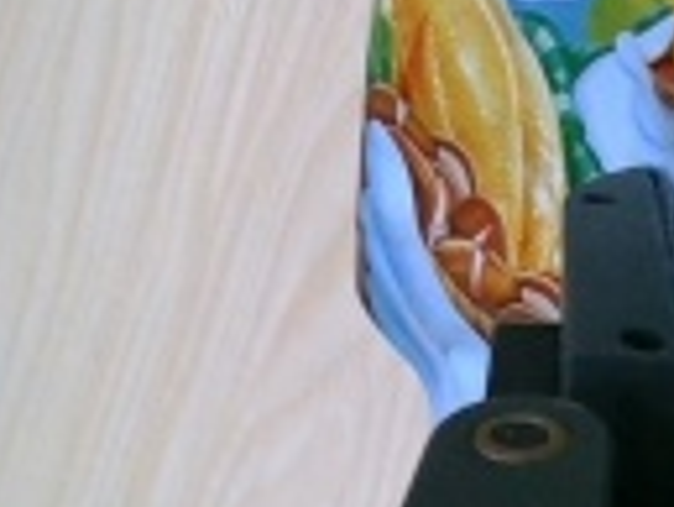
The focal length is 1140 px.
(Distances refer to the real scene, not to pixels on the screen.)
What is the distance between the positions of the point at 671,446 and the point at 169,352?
195 mm

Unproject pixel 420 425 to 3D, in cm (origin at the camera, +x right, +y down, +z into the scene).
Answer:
(1.6, 3.1, 20.7)

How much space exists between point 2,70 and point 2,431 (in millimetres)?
103

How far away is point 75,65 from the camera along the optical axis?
0.320 metres

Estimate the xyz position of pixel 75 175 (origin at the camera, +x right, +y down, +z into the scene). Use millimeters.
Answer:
(-63, -20, 309)

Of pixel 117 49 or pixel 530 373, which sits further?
pixel 117 49

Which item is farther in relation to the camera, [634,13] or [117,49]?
[117,49]

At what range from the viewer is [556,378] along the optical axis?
0.088m

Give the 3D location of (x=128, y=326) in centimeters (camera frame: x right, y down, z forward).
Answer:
(-4.6, 1.7, 28.0)

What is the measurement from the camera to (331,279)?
23.2cm

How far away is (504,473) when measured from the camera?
0.073 m

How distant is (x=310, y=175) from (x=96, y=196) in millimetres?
78

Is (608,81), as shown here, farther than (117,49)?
No

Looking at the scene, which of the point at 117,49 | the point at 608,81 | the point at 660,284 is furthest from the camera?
the point at 117,49

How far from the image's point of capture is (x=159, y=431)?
0.263 m

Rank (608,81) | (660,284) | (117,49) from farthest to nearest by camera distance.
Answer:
(117,49)
(608,81)
(660,284)

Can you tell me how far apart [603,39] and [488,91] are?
2.5 cm

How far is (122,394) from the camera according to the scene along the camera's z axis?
0.277 metres

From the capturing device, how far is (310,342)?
0.233 meters

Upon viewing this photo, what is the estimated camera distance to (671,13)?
3.81 inches

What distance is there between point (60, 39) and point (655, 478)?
275 mm

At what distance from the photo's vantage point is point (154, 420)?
26.6 cm

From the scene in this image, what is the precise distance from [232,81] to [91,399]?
0.269ft
